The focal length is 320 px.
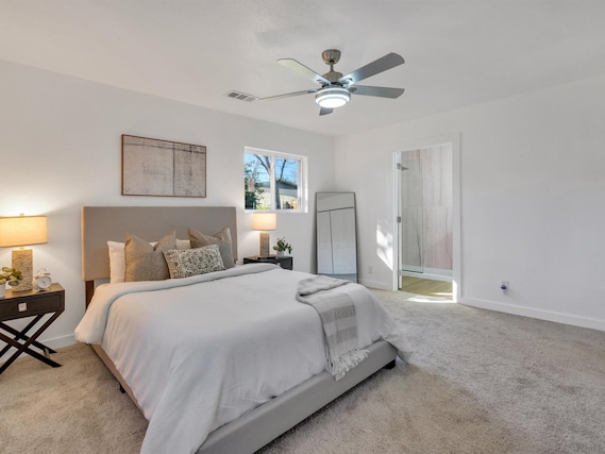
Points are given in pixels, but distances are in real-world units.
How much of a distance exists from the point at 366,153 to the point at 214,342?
4536mm

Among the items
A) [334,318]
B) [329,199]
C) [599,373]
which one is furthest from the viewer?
[329,199]

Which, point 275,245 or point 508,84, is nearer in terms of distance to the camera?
point 508,84

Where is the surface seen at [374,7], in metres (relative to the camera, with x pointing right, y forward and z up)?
(0.48, 2.14, 1.45)

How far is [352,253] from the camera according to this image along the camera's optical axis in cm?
549

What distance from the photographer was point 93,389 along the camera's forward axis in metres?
2.29

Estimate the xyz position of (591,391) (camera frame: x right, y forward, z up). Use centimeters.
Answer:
(203, 232, -116)

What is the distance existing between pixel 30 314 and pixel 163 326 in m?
1.51

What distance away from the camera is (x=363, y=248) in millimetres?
5577

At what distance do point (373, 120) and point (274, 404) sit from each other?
4.18 meters

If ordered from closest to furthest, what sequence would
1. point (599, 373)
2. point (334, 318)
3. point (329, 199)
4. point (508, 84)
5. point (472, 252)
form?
point (334, 318) → point (599, 373) → point (508, 84) → point (472, 252) → point (329, 199)

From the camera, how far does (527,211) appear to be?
12.9ft

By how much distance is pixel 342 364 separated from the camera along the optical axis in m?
2.13

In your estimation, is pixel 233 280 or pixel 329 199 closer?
pixel 233 280

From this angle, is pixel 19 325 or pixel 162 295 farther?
pixel 19 325

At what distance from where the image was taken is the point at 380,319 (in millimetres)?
2565

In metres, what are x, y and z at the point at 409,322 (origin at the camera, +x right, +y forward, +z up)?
(1.23, 3.74, -1.10)

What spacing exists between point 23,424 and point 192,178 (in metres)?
2.72

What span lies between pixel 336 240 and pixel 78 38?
13.8ft

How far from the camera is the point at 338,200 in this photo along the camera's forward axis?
5.57 meters

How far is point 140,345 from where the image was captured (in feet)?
6.05

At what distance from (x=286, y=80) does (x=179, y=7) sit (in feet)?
4.27

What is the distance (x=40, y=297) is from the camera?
2504mm
